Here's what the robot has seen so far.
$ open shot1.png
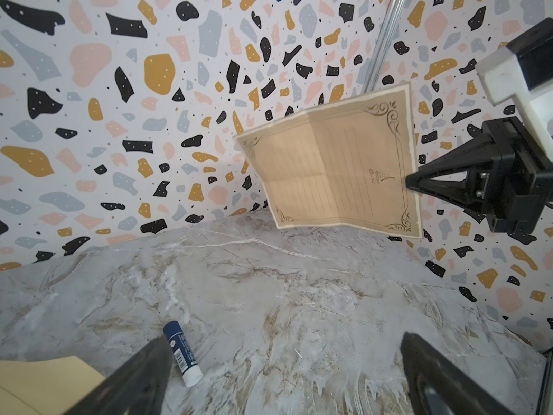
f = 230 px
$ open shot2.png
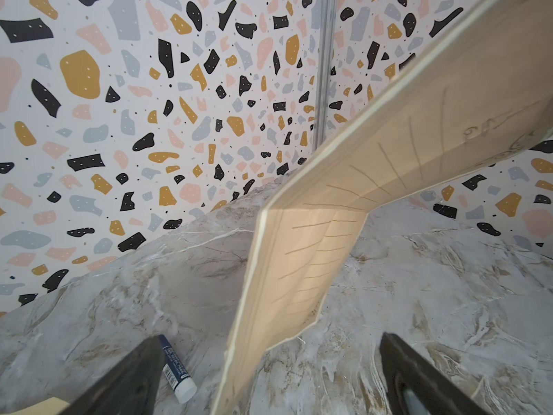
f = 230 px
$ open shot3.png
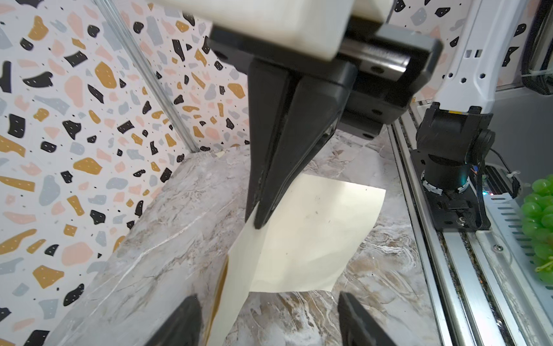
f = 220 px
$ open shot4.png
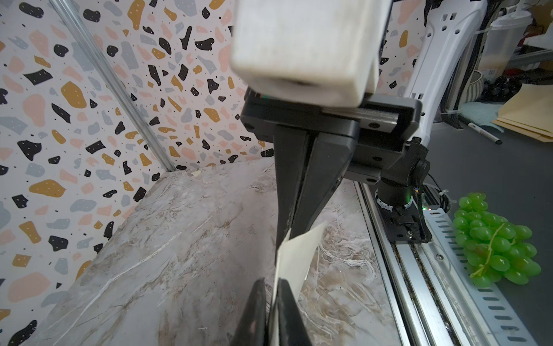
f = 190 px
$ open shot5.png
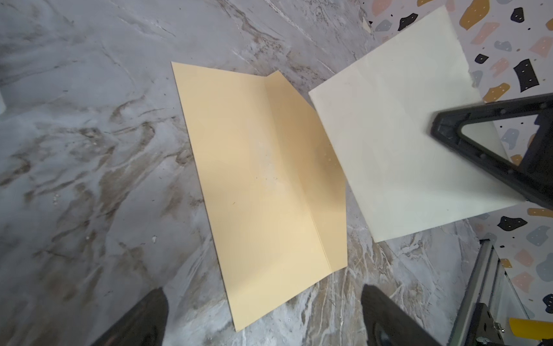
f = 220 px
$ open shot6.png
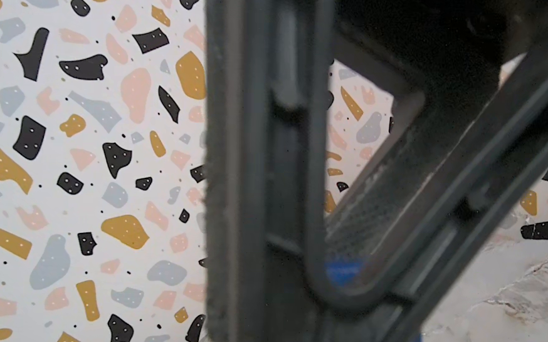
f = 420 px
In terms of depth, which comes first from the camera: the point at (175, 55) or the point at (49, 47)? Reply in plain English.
Comparing how far the point at (175, 55) and the point at (49, 47) are from the camera, the nearer is the point at (49, 47).
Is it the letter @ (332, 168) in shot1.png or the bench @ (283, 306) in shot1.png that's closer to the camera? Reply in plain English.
Measured from the camera, the closer of the letter @ (332, 168) in shot1.png and the bench @ (283, 306) in shot1.png is the letter.
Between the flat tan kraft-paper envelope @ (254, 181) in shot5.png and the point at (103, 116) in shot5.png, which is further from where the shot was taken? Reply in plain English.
Between the point at (103, 116) in shot5.png and the flat tan kraft-paper envelope @ (254, 181) in shot5.png, the object deeper in the scene is the flat tan kraft-paper envelope @ (254, 181) in shot5.png.
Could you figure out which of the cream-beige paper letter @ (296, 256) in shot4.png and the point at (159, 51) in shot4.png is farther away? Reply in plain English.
Between the cream-beige paper letter @ (296, 256) in shot4.png and the point at (159, 51) in shot4.png, the more distant from the lens is the point at (159, 51) in shot4.png.
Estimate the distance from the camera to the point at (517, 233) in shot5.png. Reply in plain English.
The distance from the camera to the point at (517, 233) in shot5.png is 51.2 centimetres.
